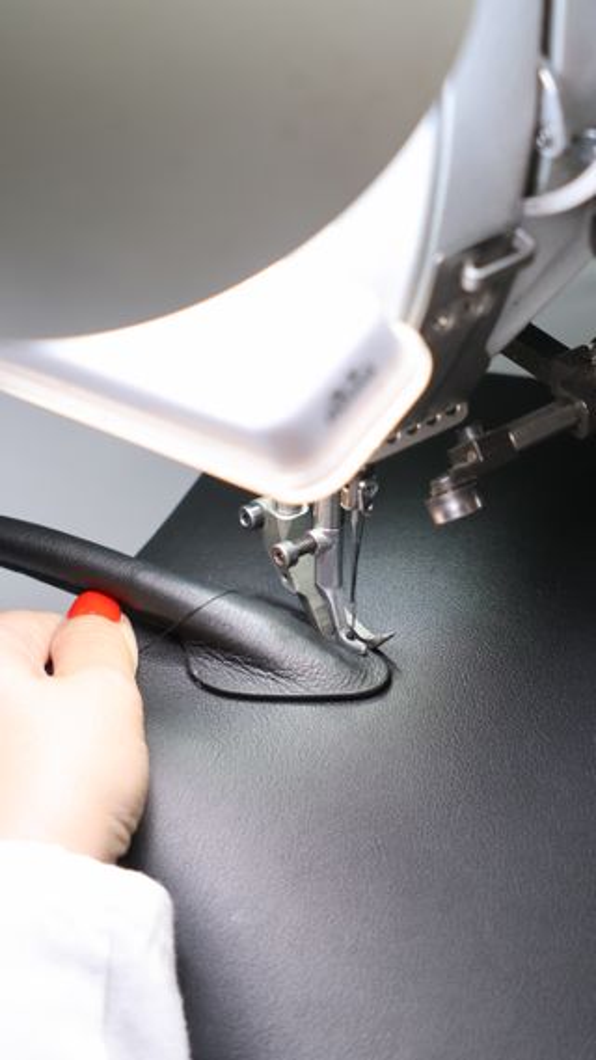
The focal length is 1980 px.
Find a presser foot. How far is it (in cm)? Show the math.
Location: (321, 556)
Opposite edges: (302, 505), (360, 652)
Size in pixels = sqrt((360 - 302)^2 + (652 - 505)^2) = 158 px
Physical size ≈ 3.9 cm
Distance from the camera = focal length * physical size / size in pixels = 1980 * 3.9 / 158 = 48.9 cm
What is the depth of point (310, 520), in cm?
48.6
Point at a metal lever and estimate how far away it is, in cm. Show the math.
Location: (494, 455)
Opposite edges: (427, 505), (572, 399)
Size in pixels = sqrt((572 - 427)^2 + (505 - 399)^2) = 180 px
Physical size ≈ 4.1 cm
Distance from the camera = focal length * physical size / size in pixels = 1980 * 4.1 / 180 = 45.1 cm
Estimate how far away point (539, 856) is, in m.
0.448
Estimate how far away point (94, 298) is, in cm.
36.1
